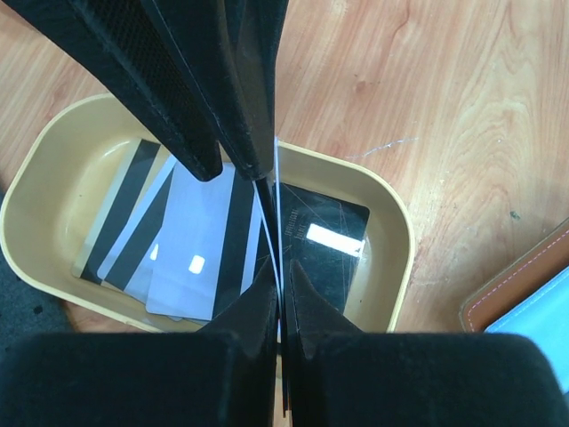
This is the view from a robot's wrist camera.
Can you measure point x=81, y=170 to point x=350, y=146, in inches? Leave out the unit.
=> 6.3
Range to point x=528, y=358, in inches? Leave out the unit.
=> 1.3
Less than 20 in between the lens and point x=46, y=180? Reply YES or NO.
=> YES
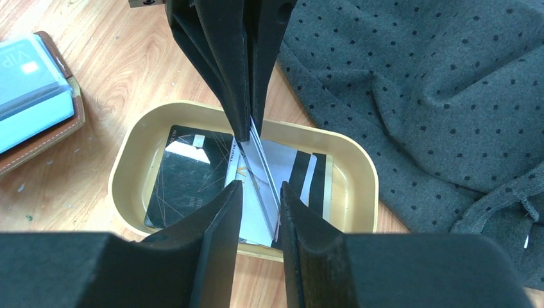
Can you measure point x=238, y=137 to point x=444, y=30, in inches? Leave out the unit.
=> 8.0
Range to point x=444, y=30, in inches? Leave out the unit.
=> 9.2
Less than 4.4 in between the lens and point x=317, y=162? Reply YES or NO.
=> NO
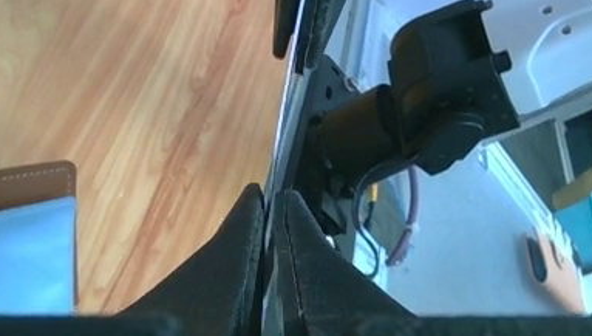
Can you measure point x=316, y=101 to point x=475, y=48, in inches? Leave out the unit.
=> 5.6
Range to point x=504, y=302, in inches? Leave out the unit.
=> 26.7
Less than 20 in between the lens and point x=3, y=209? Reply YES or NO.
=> YES
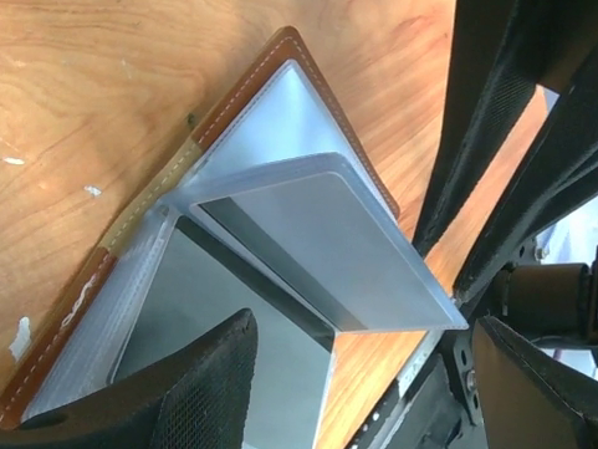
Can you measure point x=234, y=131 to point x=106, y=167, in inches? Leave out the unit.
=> 1.6
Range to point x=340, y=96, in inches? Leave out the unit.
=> 10.2
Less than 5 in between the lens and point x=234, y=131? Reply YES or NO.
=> NO
